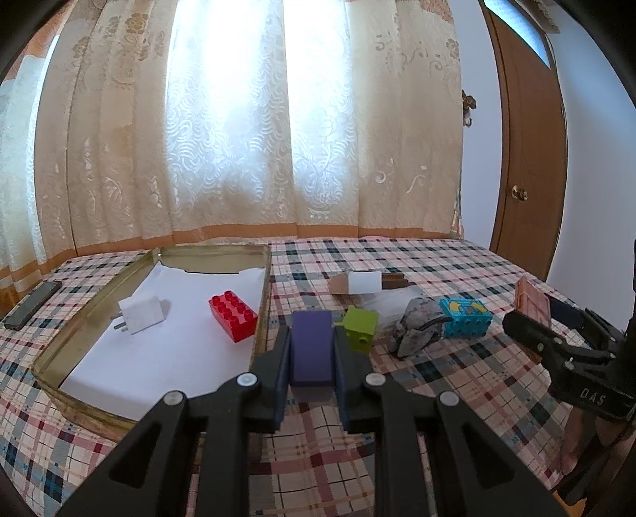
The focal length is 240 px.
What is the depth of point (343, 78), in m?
0.386
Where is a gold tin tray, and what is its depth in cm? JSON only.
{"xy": [266, 278], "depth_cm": 25.2}
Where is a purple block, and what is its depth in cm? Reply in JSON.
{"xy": [311, 350], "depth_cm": 10.0}
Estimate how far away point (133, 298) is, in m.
0.210
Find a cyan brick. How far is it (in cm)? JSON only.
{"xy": [464, 317], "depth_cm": 22.8}
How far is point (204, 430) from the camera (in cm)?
6.1
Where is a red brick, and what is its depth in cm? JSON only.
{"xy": [233, 320], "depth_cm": 21.9}
